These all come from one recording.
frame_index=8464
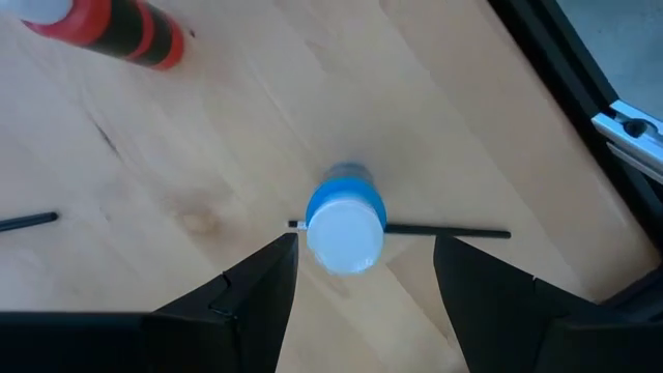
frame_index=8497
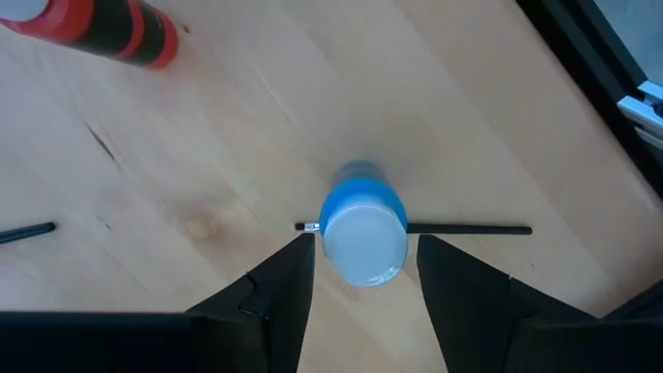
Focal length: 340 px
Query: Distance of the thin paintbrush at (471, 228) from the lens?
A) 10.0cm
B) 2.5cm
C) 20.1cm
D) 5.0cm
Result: C)
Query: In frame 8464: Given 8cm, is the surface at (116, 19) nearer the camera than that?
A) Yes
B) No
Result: B)
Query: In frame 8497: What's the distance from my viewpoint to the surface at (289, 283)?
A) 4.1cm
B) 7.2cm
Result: B)
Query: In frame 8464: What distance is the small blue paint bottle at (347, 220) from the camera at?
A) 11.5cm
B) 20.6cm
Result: A)
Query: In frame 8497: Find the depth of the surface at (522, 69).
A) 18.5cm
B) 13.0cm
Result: A)
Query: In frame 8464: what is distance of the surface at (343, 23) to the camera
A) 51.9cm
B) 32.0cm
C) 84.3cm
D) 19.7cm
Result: D)
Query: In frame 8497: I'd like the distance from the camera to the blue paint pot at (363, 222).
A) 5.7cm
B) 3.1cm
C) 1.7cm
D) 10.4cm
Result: D)
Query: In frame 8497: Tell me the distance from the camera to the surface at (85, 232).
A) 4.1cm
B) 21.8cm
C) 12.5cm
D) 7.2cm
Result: B)
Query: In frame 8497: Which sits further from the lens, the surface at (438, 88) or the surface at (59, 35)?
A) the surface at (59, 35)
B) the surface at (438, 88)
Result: B)
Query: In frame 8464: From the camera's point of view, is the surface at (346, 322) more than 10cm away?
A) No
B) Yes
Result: B)
